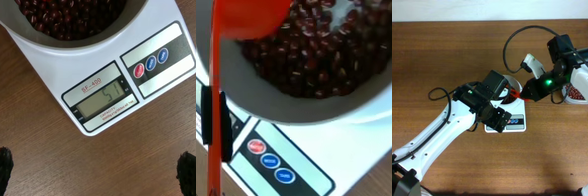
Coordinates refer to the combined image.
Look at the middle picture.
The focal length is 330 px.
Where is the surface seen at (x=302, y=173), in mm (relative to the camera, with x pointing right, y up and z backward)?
(5, -51, -229)

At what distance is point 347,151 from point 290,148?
0.038 m

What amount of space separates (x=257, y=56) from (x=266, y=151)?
7.5cm

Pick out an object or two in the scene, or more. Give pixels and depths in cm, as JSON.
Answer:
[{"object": "white scale", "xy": [306, 191], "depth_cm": 23.0}]

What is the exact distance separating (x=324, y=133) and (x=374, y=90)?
0.063 m

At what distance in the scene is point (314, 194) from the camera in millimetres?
227

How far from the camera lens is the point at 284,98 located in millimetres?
192

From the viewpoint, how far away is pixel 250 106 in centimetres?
17.0

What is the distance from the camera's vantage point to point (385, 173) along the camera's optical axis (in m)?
0.231

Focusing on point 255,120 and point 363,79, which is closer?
point 363,79

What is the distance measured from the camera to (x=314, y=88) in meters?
0.195

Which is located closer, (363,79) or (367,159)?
(363,79)

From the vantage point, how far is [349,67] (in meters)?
0.187

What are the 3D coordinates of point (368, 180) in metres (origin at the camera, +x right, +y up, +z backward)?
(0.048, -0.055, -0.235)

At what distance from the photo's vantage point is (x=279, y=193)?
23.9cm

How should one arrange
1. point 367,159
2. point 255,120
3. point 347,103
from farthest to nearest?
point 255,120
point 367,159
point 347,103

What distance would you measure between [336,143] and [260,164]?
60 millimetres

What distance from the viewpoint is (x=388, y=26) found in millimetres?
180
